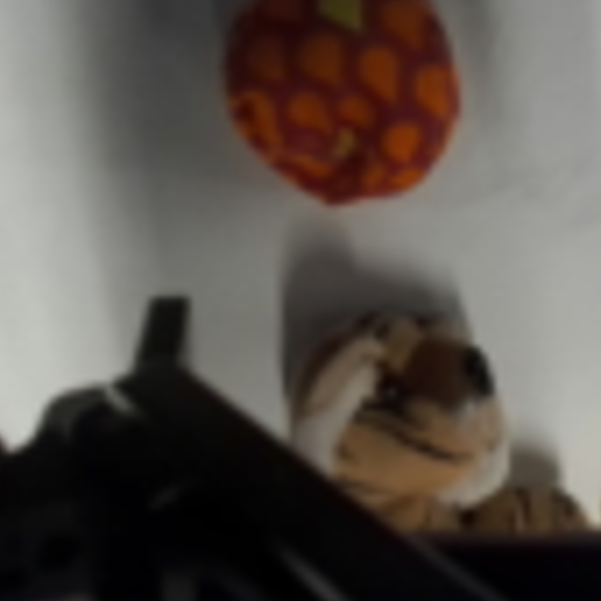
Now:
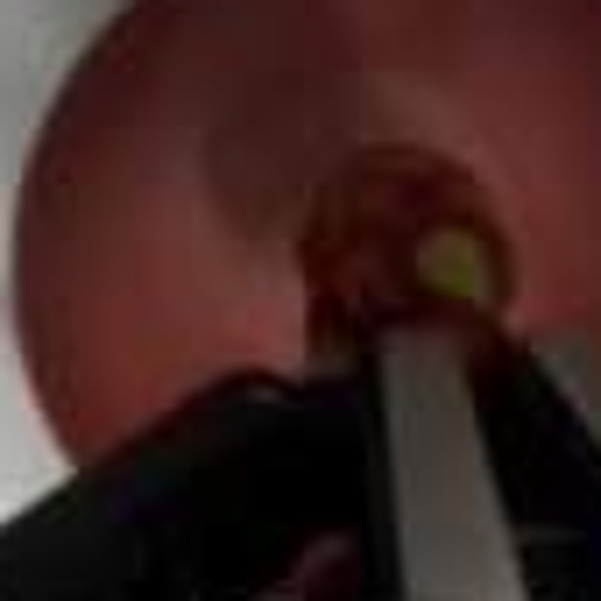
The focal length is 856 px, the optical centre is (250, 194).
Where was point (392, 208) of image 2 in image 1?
moved
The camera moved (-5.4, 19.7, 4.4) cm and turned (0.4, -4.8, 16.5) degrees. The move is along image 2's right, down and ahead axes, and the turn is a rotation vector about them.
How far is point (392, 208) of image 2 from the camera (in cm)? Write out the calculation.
In image 1: it moved, so can't triangulate
Estimated depth ≈ 14.7 cm
